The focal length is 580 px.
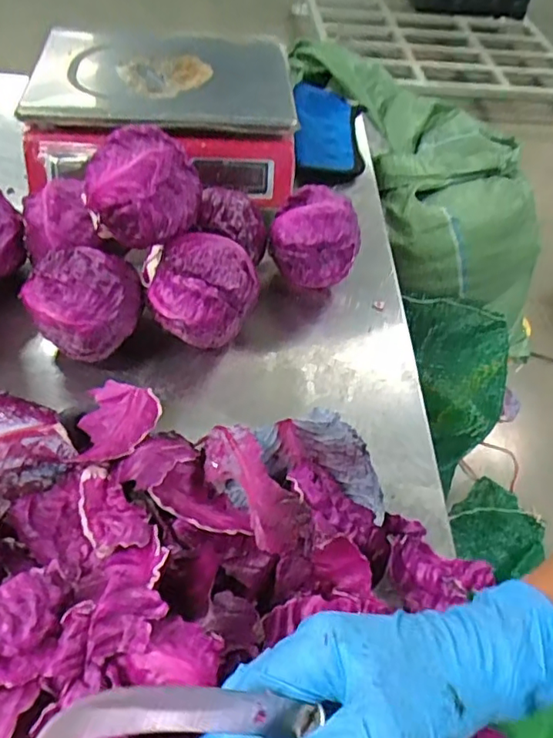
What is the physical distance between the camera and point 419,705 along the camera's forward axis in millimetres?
220

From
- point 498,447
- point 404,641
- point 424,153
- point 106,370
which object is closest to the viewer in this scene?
point 404,641

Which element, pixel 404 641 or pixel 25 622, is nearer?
pixel 404 641

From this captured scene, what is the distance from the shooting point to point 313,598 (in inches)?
15.36

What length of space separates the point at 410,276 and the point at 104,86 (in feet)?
1.70

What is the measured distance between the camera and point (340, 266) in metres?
0.57

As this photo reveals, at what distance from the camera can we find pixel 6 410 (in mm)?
421

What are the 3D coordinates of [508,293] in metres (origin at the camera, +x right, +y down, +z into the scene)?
(0.444, -0.144, 1.107)

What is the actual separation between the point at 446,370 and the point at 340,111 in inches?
18.13

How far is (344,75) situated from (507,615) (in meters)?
1.06

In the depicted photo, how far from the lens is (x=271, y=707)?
22.2cm

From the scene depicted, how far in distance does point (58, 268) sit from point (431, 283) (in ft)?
2.11

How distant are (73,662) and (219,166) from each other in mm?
505

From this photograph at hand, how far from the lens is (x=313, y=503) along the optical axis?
42.6 cm

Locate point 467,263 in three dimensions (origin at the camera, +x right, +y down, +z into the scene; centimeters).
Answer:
(30.6, -17.0, 92.8)

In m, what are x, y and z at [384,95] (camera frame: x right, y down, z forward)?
(0.215, -0.543, 1.151)

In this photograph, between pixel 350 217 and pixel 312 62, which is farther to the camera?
pixel 312 62

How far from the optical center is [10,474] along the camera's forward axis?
1.277 feet

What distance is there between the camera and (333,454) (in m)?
0.46

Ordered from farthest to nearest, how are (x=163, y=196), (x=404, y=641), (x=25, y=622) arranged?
1. (x=163, y=196)
2. (x=25, y=622)
3. (x=404, y=641)

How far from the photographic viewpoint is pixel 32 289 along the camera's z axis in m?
0.48

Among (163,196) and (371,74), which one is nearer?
(163,196)

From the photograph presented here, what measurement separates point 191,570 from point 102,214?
0.983 feet
